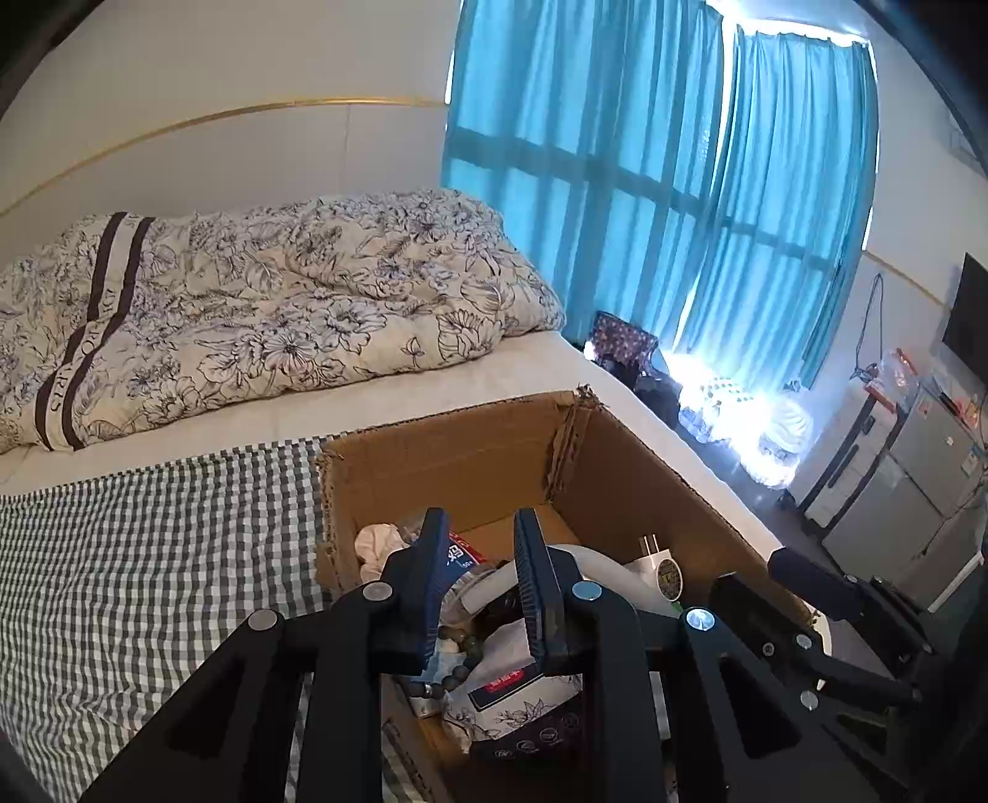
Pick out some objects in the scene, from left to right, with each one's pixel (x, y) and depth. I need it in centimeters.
1. white floral pouch: [506, 708], 17.1 cm
2. cardboard box: [588, 480], 34.0 cm
3. white curved plastic object: [596, 566], 24.5 cm
4. dark floral bag: [625, 343], 189.7 cm

